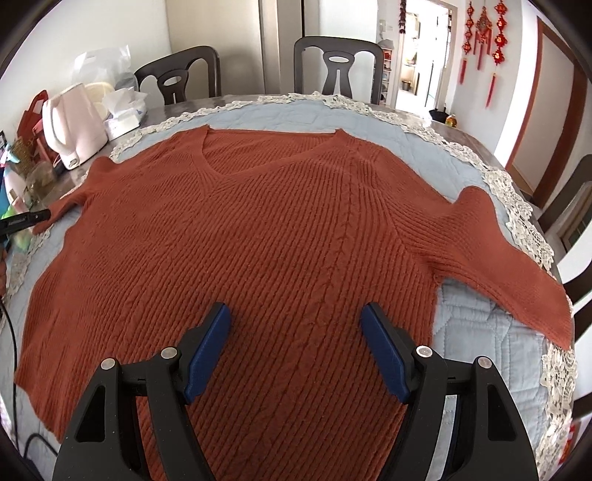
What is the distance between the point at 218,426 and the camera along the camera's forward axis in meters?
0.08

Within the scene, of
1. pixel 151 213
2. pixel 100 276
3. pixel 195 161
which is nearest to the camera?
pixel 100 276

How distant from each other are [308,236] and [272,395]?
0.10m

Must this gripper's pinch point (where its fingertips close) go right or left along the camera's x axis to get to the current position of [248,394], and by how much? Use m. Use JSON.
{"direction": "left", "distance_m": 0.022}

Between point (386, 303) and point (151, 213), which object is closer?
point (386, 303)

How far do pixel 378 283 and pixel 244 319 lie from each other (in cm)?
7.6

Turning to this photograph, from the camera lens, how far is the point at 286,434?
0.08 metres

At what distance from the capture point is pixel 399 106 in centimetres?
277.0

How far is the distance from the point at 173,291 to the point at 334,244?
10.4 centimetres

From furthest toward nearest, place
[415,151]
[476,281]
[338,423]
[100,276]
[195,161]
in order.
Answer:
[415,151]
[195,161]
[100,276]
[476,281]
[338,423]

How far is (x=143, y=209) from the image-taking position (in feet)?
0.58

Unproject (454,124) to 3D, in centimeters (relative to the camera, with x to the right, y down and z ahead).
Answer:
(203.2, -157.1, 202.8)

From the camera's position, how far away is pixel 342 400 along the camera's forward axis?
86mm

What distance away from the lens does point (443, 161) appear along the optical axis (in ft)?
0.78

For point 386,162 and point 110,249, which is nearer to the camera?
point 110,249

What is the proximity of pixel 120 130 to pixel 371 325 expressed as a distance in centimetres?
64.7

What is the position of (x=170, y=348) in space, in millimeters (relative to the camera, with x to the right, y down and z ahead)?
(-47, 38, 71)

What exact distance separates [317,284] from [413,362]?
7.0 cm

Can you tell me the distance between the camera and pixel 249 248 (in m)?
0.14

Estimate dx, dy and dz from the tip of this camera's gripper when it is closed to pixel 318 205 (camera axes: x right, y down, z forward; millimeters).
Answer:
(17, -68, 37)

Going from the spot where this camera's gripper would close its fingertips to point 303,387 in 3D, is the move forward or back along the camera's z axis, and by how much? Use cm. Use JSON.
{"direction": "back", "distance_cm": 3.8}

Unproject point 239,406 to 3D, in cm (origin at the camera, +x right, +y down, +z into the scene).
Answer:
(-2.5, 7.3, 8.5)

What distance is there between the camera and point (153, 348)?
0.10 m

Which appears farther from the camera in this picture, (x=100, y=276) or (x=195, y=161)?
(x=195, y=161)

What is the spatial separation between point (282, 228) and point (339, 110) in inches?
11.85

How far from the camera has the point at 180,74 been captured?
0.57 meters

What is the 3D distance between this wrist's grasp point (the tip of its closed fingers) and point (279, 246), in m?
0.04
